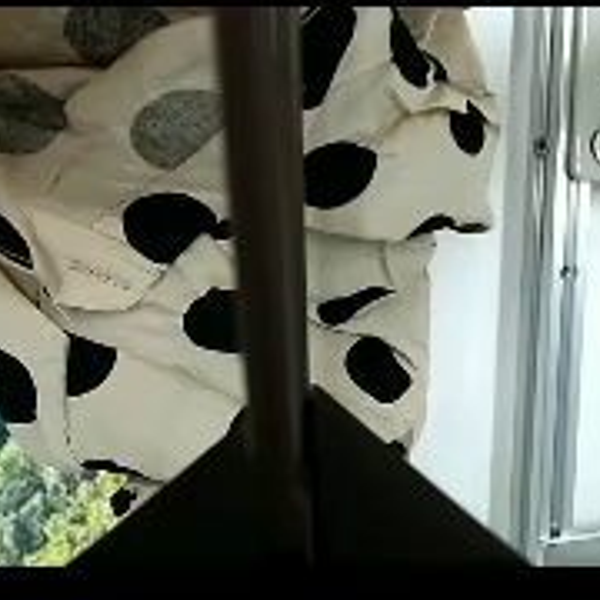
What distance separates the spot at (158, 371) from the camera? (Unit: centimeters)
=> 26 centimeters.
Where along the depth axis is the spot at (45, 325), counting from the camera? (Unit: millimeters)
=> 242 millimeters.
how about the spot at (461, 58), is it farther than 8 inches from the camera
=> Yes.
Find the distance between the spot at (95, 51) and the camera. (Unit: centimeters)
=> 23 centimeters.
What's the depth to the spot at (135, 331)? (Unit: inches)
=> 10 inches.
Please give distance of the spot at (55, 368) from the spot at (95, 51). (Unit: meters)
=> 0.10 meters.
